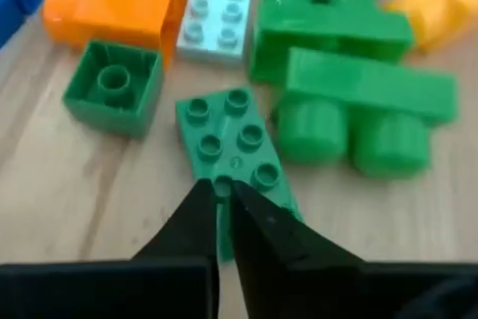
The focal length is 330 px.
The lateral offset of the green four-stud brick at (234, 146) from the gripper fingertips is 0.5 cm right.
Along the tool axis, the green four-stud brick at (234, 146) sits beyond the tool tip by 2.1 cm.
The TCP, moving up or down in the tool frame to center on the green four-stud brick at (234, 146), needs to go 0.8 cm up.
